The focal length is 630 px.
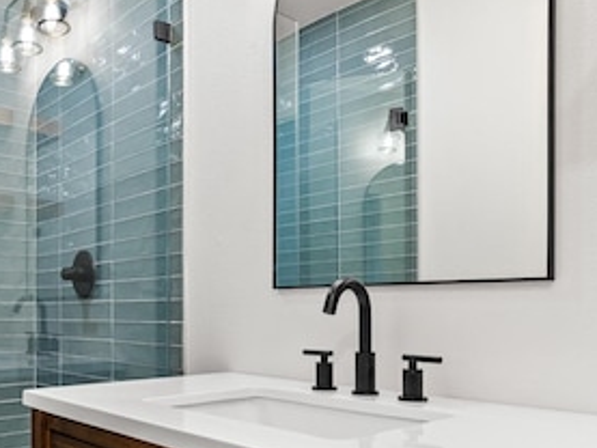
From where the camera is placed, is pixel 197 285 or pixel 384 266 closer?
pixel 384 266

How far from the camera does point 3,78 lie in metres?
1.83

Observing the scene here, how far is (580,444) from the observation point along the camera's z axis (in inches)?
32.8

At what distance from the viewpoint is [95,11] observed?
1.99m

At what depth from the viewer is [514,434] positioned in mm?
897

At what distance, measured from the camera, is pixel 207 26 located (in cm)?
190

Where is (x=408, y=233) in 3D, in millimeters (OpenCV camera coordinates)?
(215, 27, 1348)

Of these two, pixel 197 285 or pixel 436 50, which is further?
pixel 197 285

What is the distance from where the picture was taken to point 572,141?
1146 mm

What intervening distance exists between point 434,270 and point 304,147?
469 millimetres

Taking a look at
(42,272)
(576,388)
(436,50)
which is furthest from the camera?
(42,272)

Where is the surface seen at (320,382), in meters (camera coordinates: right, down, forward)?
(0.04, 0.33, 1.30)

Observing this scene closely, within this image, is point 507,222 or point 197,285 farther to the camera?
point 197,285

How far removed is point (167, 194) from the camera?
191 cm

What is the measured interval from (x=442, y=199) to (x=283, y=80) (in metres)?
0.55

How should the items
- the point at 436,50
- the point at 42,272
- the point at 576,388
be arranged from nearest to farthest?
the point at 576,388, the point at 436,50, the point at 42,272

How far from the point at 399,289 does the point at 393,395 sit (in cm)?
22

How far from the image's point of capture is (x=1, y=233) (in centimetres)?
173

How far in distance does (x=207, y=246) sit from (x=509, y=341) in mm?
908

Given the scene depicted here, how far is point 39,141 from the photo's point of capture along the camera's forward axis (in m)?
1.87

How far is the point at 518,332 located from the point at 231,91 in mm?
1008

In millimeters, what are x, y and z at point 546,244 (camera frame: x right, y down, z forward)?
(407, 43, 1151)

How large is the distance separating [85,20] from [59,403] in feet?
4.32
